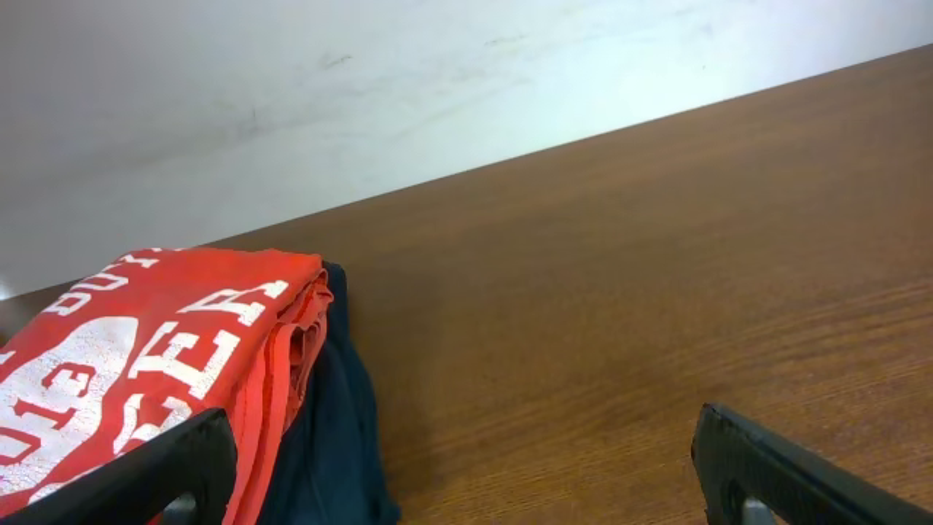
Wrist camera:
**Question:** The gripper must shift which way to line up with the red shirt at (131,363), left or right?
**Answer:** left

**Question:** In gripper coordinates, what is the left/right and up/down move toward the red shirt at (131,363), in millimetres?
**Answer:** left: 168 millimetres / down: 76 millimetres

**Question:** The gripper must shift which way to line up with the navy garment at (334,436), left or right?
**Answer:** left

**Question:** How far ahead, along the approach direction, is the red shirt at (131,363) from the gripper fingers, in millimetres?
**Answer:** 117 millimetres

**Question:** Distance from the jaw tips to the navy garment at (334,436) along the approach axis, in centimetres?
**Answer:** 11.4 centimetres

